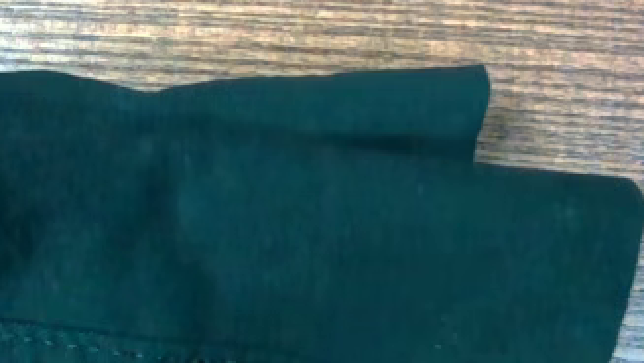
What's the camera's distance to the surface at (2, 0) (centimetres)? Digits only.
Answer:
11.4
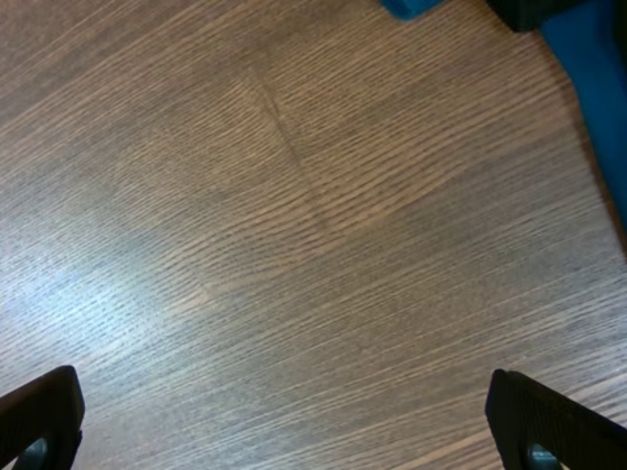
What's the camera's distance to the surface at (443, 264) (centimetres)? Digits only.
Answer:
21.5
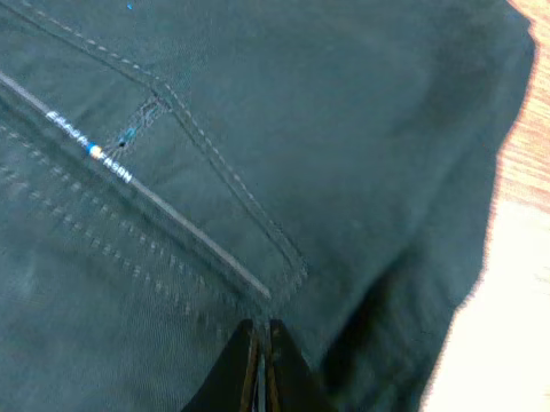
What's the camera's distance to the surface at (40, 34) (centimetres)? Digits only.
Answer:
12.4
